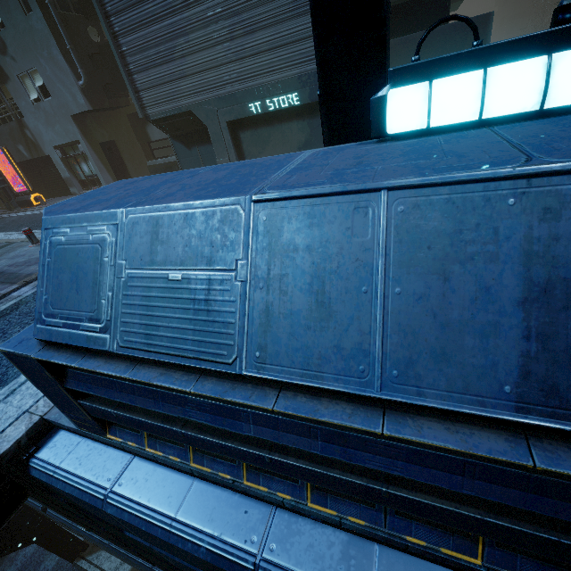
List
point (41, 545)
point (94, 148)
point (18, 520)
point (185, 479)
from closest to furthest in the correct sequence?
point (185, 479) < point (18, 520) < point (41, 545) < point (94, 148)

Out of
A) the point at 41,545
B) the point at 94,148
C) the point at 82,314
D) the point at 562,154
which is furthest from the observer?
the point at 94,148

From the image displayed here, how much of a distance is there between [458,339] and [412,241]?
42 centimetres

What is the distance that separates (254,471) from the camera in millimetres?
2078

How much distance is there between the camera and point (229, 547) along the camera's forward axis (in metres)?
2.03

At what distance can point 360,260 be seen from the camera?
1.26 metres

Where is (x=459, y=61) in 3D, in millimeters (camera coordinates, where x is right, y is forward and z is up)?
(1020, 1670, 1312)

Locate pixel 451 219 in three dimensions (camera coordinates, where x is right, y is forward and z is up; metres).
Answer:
(0.66, 1.14, 0.26)

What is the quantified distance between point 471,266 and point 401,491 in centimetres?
119

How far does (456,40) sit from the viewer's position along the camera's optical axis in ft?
32.8

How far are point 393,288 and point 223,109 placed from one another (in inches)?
485

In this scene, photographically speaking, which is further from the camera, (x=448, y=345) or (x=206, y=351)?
(x=206, y=351)

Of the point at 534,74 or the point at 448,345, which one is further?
the point at 534,74

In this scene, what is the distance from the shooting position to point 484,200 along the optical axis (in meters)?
1.10

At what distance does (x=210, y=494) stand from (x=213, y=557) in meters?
0.39

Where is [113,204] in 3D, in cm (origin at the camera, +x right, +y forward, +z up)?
(-123, 205, 58)

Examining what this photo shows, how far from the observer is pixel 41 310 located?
214 cm

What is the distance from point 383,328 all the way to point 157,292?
1291 mm

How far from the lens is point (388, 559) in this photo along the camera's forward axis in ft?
5.98

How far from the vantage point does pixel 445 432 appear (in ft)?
3.70

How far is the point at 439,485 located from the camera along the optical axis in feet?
4.25

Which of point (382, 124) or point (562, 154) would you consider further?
point (382, 124)

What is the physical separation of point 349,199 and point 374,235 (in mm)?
203
